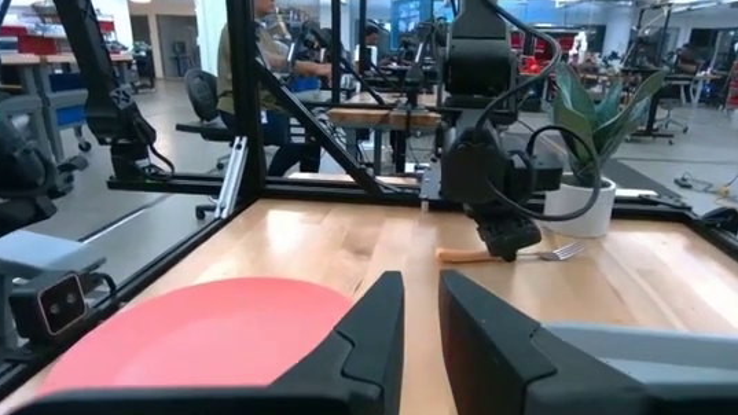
Give a pixel on the fork, and its distance along the optical axis in cm. Don't guess: give "unknown" if it isn't shown.
Answer:
(463, 256), 57.2 cm
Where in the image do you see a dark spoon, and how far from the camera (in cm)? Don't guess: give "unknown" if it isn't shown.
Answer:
unknown
Report the depth value at the spot at (325, 110). In cm, please.
Answer:
226.0 cm
